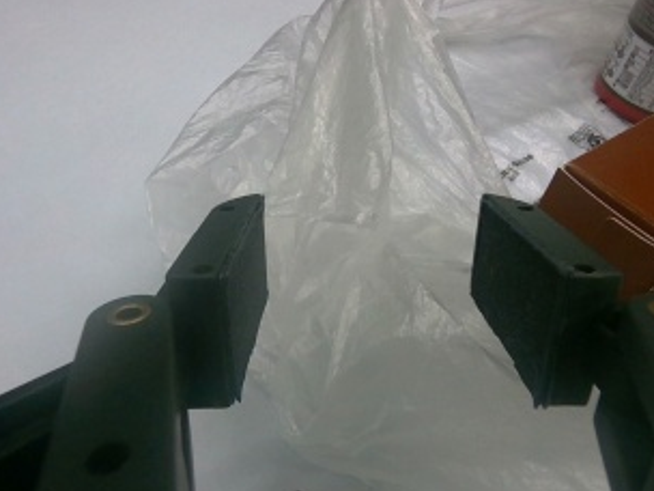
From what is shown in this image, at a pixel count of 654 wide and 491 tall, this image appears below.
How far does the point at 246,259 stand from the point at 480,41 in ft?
0.837

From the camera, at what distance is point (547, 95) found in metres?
0.245

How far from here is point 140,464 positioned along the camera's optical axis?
1.92 inches

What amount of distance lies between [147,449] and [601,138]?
0.786ft

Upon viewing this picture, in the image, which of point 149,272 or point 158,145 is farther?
point 158,145

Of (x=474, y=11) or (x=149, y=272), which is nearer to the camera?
(x=149, y=272)

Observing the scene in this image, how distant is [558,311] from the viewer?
7.5 cm

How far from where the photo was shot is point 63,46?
0.851 ft

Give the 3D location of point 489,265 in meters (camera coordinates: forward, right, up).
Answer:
(0.100, 0.035, -0.004)

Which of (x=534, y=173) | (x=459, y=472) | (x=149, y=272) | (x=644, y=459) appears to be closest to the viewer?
(x=644, y=459)

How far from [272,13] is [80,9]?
0.381 ft

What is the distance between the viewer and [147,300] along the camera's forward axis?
78 millimetres

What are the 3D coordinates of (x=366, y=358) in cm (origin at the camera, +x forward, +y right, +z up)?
(14.1, 1.2, -3.4)

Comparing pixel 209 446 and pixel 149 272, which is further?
pixel 149 272

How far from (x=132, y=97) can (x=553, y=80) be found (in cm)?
22.4

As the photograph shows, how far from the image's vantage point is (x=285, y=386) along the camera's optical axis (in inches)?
5.41

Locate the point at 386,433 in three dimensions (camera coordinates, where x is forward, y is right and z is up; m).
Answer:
(0.128, 0.016, -0.052)

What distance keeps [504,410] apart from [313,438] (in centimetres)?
5.5

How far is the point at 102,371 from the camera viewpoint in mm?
62

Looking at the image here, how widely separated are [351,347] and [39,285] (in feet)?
0.352

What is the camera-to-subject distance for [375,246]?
0.157m

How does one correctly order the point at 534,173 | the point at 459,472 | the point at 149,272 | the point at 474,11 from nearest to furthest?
1. the point at 459,472
2. the point at 149,272
3. the point at 534,173
4. the point at 474,11

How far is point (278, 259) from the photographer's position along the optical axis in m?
0.154
